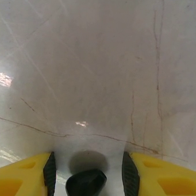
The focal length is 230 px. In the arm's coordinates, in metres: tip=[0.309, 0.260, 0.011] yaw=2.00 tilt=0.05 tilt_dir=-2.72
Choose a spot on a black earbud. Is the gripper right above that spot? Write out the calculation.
Black earbud: at (86, 192)
Spot straight below the gripper: (88, 164)
Offset right in the image ~ 0.000 m
Offset up in the image ~ -0.005 m
Image right, in the arm's axes = (cos(yaw), sin(yaw)) = (cos(2.00), sin(2.00)) = (-0.416, 0.909)
Image up, in the arm's axes = (-sin(yaw), cos(yaw)) = (-0.909, -0.416)
Move = offset right * image right + offset up * image up = 0.000 * (-0.416, 0.909) + (-0.005) * (-0.909, -0.416) = (0.005, 0.002) m
Target = tip + move = (0.309, 0.260) + (0.005, 0.002) = (0.314, 0.262) m
Length of the move = sqrt(0.005**2 + 0.002**2) = 0.005 m
Lined up (within 0.02 m)? 0.005 < 0.02, so yes
